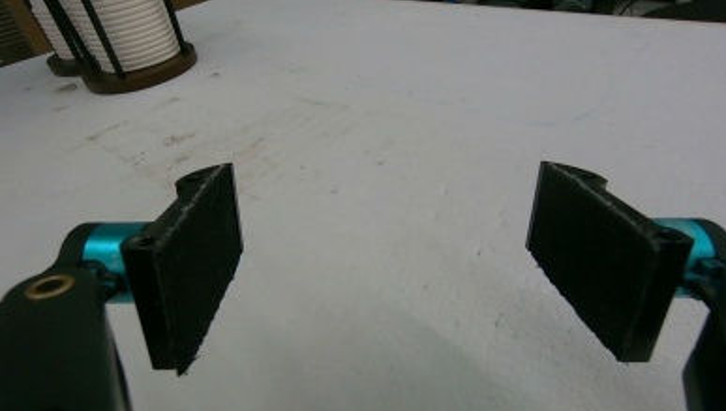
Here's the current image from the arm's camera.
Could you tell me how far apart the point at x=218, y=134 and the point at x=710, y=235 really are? 10.3 in
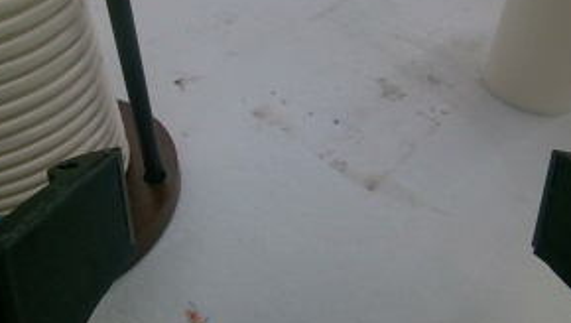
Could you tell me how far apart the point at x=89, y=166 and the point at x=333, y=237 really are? 4.2 in
